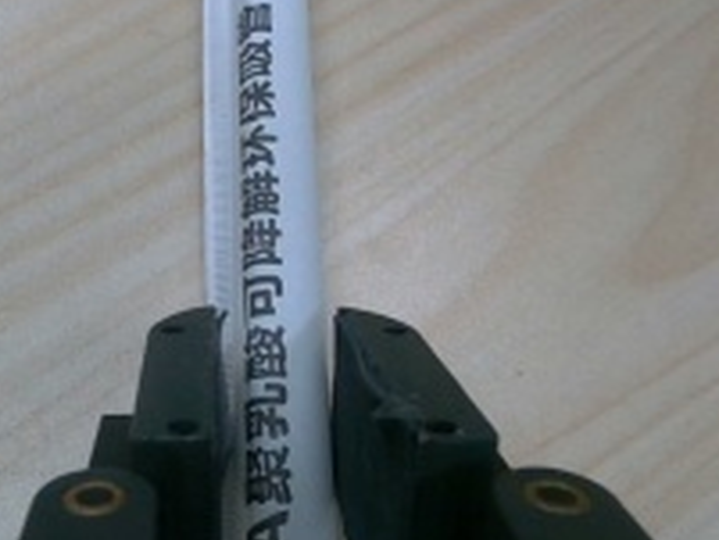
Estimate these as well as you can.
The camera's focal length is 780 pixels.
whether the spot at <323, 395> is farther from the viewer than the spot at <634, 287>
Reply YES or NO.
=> NO
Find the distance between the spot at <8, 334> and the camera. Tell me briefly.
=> The depth is 0.110 m.
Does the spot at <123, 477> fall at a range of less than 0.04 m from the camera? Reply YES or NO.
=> NO
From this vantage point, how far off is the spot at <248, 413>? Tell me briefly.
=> 0.094 m from the camera.
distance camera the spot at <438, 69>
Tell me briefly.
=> Roughly 0.146 m.
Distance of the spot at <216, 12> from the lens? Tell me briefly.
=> The spot at <216, 12> sits about 0.136 m away.
